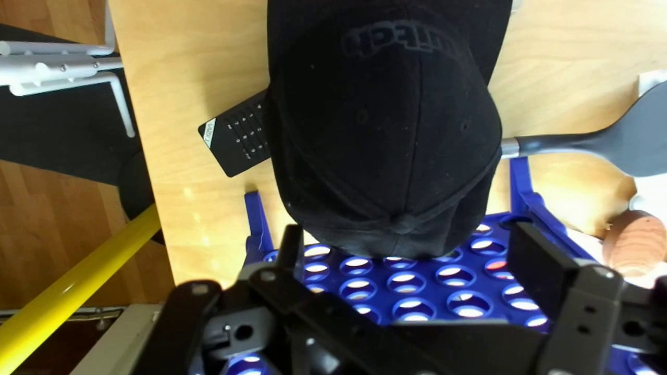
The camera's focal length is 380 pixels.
I want to know how far the spot at (4, 282) is from the camera.
about 140.6 cm
From where this photo was taken, how far away is the spot at (5, 109)?
about 113.2 cm
Is the camera closer to the spot at (642, 257) than to the spot at (63, 85)? Answer yes or no.
yes
What depth would a depth sensor at the camera report for the spot at (183, 18)?
about 33.4 cm
distance camera the spot at (256, 125)
about 34.2 cm
From where this photo was taken, how far away is the spot at (163, 61)?
about 34.9 cm
Give the 3D distance separating the spot at (5, 109) and the spot at (63, 85).
about 70.2 cm
What's the spatial distance between the spot at (4, 282) and the spot at (256, 125)?
about 161.3 cm
